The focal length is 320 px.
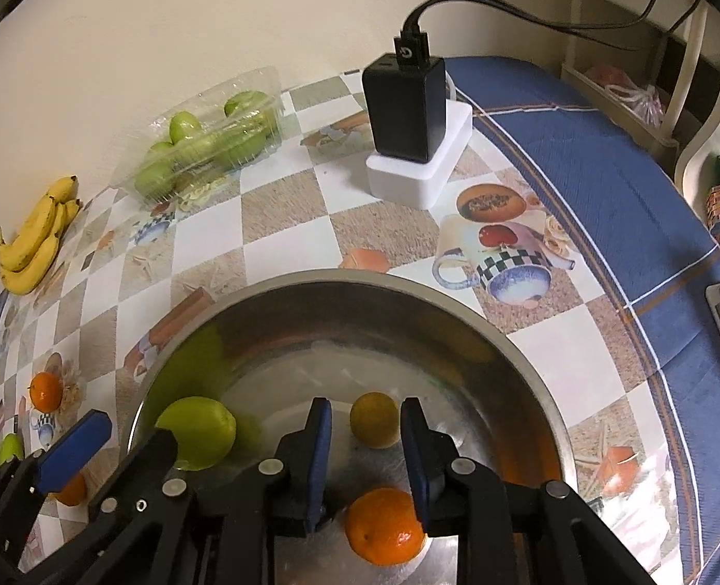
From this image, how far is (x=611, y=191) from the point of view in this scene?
197mm

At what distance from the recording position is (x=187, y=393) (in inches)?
6.12

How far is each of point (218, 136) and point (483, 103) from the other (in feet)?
0.85

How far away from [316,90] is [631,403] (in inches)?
16.59

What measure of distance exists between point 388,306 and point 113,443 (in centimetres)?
22.1

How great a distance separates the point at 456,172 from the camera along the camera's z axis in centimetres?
22.3

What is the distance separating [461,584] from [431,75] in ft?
0.66

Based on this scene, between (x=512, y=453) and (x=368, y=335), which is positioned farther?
(x=368, y=335)

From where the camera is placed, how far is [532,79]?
302mm

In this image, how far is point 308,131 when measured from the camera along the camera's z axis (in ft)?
0.92

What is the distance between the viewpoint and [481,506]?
0.06 metres

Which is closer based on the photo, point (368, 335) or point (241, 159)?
point (368, 335)

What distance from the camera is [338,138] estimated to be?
264 mm

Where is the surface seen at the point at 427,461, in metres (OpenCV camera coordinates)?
(0.018, 0.045, 0.075)

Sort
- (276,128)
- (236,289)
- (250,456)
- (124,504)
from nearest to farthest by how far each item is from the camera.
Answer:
1. (124,504)
2. (250,456)
3. (236,289)
4. (276,128)

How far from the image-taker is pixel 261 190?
245 millimetres

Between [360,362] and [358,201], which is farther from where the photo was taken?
[358,201]

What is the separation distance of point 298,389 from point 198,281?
0.383ft

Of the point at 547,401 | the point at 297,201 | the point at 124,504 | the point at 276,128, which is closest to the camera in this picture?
the point at 124,504

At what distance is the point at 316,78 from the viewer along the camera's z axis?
13.41 inches

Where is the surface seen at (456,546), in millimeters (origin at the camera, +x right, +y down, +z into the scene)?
(46, 120, 110)

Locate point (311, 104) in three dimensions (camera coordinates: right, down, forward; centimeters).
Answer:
(-5.4, -21.4, 31.0)

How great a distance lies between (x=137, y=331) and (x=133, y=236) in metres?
0.12
